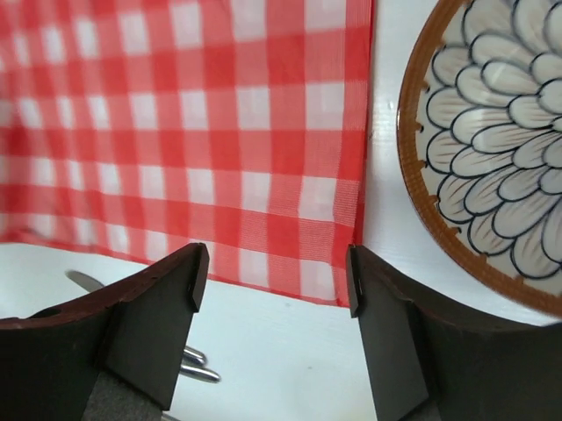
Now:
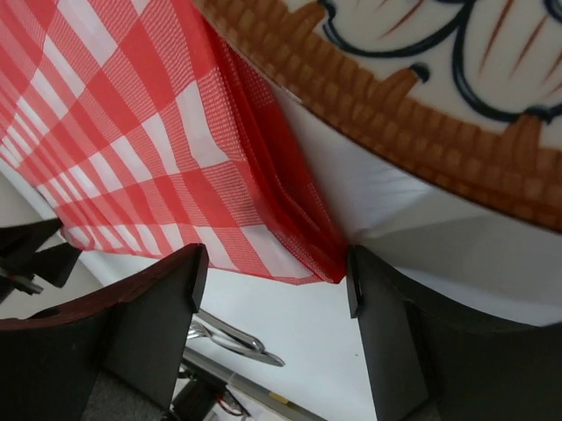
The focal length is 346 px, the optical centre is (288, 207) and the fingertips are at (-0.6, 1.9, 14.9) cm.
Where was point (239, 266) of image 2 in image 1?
[272, 284]
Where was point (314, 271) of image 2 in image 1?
[339, 299]
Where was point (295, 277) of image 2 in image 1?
[322, 299]
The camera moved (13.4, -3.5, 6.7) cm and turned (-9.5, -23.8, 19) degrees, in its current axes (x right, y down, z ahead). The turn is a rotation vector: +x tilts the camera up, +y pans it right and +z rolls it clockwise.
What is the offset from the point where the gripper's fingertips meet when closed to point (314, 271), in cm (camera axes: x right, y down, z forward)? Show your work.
In image 1: (339, 299)
Lens distortion: small
Corrected for the turn = (339, 299) rotated by (9.5, 23.8, -19) degrees = (523, 200)
Shift in x = 523 - 314 = 209 px
Pixels from centre = 523 - 288 = 235 px
Depth = (focal length * move right - pixels from centre * move ahead) / shift = (346 * 13.4 - 235 * 6.7) / 209 = (4636.4 - 1574.5) / 209 = 3061.9 / 209 = 14.7 cm
Right of the camera = (x - centre x) * depth / focal length = (314 - 288) * 14.7 / 346 = 1.1 cm
Down from the camera = (y - centre y) * depth / focal length = (271 - 207) * 14.7 / 346 = 2.7 cm
Offset = (right, down, depth) - fingertips = (1.1, 2.7, 14.7) - (-0.6, 1.9, 14.9) = (1.7, 0.8, -0.2) cm
Between the fingers? yes
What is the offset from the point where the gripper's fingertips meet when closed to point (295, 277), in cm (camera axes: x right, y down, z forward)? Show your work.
In image 1: (322, 299)
Lens distortion: small
Corrected for the turn = (322, 299) rotated by (9.5, 23.8, -19) degrees = (501, 205)
Shift in x = 501 - 295 = 206 px
Pixels from centre = 501 - 288 = 213 px
Depth = (focal length * move right - pixels from centre * move ahead) / shift = (346 * 13.4 - 213 * 6.7) / 206 = (4636.4 - 1427.1) / 206 = 3209.3 / 206 = 15.6 cm
Right of the camera = (x - centre x) * depth / focal length = (295 - 288) * 15.6 / 346 = 0.3 cm
Down from the camera = (y - centre y) * depth / focal length = (277 - 207) * 15.6 / 346 = 3.2 cm
Offset = (right, down, depth) - fingertips = (0.3, 3.2, 15.6) - (-0.6, 1.9, 14.9) = (0.9, 1.3, 0.7) cm
Between the fingers? maybe
